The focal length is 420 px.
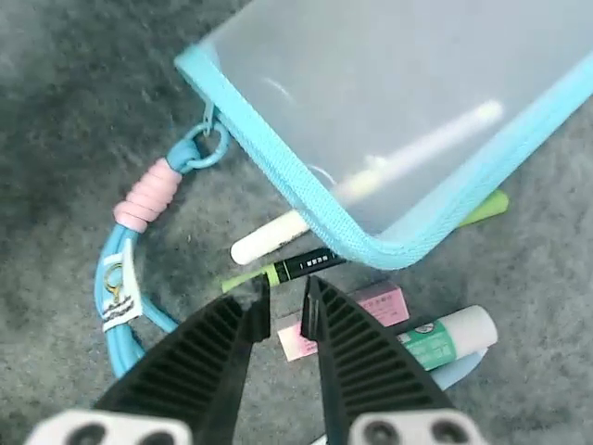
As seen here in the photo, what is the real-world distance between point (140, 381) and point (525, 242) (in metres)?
0.194

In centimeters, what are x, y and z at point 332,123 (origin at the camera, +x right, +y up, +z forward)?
(1.2, 4.6, 19.3)

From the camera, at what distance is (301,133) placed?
0.630 feet

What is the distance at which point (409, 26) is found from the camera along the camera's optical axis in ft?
0.634

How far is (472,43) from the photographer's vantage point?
198 mm

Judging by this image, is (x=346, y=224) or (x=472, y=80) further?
(x=472, y=80)

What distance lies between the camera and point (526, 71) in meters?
0.203

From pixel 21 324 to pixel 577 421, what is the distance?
0.923 ft

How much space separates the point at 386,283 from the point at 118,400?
14.1 cm

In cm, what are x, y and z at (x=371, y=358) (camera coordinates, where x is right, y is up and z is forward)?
(1.5, -3.1, 9.4)

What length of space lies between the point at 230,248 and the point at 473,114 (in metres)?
0.132

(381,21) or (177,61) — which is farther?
(381,21)

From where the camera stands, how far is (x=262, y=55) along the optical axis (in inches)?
7.37

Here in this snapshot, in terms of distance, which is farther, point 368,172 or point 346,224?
point 368,172

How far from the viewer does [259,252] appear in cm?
19.2

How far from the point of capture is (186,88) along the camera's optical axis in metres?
0.185

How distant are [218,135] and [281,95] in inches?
1.34

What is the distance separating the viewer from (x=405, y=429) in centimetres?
7.2

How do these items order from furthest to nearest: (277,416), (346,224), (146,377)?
(277,416) → (346,224) → (146,377)

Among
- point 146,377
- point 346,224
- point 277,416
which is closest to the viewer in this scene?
point 146,377

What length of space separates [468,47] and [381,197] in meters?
0.081

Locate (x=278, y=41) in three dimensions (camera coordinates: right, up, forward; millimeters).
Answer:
(-13, 81, 187)

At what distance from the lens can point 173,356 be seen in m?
0.092
